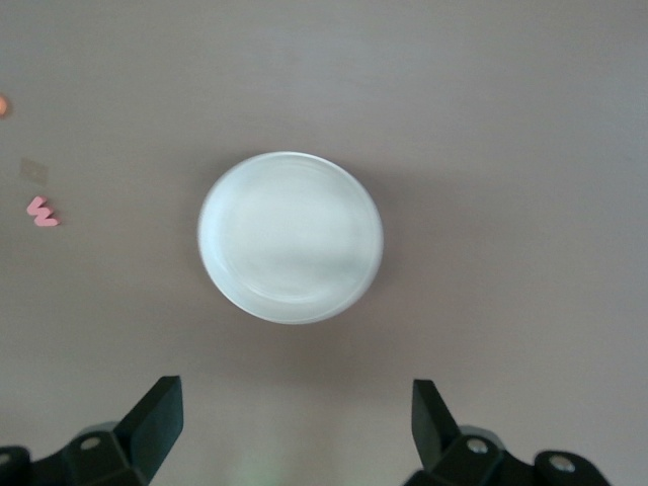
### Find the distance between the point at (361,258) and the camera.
44.6 centimeters

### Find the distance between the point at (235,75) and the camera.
39.7 centimeters

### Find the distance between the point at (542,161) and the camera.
41.9 centimeters

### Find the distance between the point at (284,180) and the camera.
42.5 centimeters

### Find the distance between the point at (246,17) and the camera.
37.9 centimeters

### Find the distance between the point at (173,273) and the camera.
46.8 centimeters

